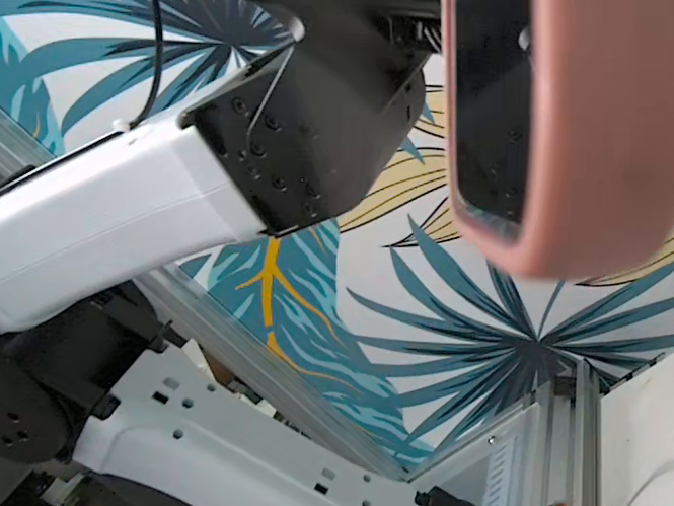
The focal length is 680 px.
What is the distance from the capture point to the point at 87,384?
40.8 centimetres

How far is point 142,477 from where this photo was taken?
0.422 m

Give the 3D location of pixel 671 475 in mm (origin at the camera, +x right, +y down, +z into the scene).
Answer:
(259, 165, 488)

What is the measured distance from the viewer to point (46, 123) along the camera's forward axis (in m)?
0.788

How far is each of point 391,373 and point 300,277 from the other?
0.481 feet

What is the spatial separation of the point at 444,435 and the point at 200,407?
47.3 centimetres

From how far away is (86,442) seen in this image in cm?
41.5

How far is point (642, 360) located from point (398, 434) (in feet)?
1.030

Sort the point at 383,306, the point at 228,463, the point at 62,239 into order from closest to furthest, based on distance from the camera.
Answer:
the point at 62,239 < the point at 228,463 < the point at 383,306

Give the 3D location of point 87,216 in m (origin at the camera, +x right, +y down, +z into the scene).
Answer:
(-0.098, -0.014, 0.341)

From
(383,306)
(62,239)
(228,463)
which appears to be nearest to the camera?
(62,239)

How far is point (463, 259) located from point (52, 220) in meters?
0.433

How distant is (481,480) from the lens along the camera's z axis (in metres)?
0.720

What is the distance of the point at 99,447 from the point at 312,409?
0.453m

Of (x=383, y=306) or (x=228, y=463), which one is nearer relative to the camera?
(x=228, y=463)

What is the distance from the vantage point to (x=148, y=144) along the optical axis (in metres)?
0.308

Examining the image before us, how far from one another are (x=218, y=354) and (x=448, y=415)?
0.265 m

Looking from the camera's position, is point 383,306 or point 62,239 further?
point 383,306

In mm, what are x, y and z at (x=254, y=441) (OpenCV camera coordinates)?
(-41, 102, 429)

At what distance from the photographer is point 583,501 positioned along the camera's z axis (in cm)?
55.6

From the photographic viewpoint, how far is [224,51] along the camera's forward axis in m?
0.683

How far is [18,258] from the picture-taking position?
369mm
